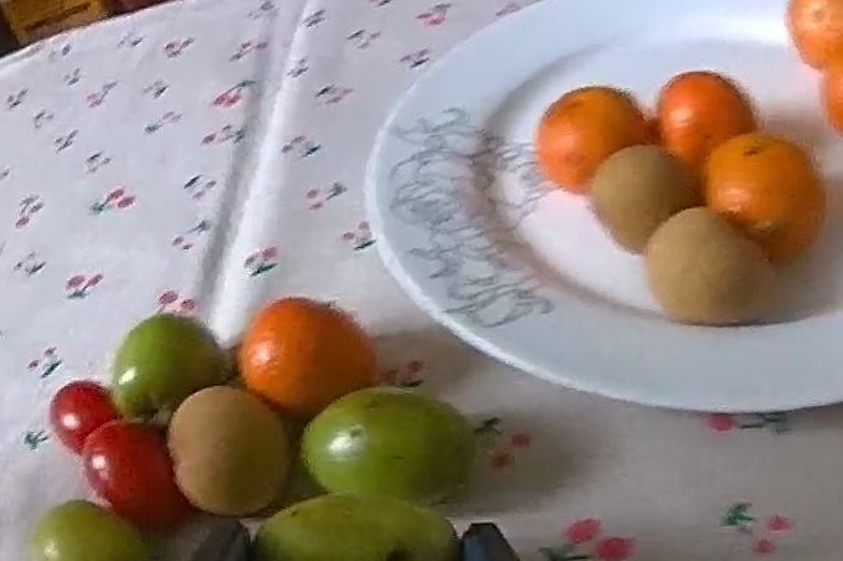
Would a left-to-right scan of this photo reach the rounder green fruit near 171,365 before the orange mandarin near 304,353? Yes
Suppose a pointer is wrongly resting on the brown kiwi instead of the small green fruit near 87,545. To fix it, should it slide left or right in the picture? Left
Discarding the one that sits lower in the picture, which of the orange mandarin near 304,353 or the brown kiwi is kept? The orange mandarin
To slide the brown kiwi toward the centre of the photo, which side of it should you push on, right or left? Left
Scanning upward from the bottom edge of the image, which of the brown kiwi or the small green fruit near 87,545 do you hit first? The small green fruit
If the rounder green fruit near 171,365 were pushed to the right in the image, would it end up nearer the photo's centre? Yes
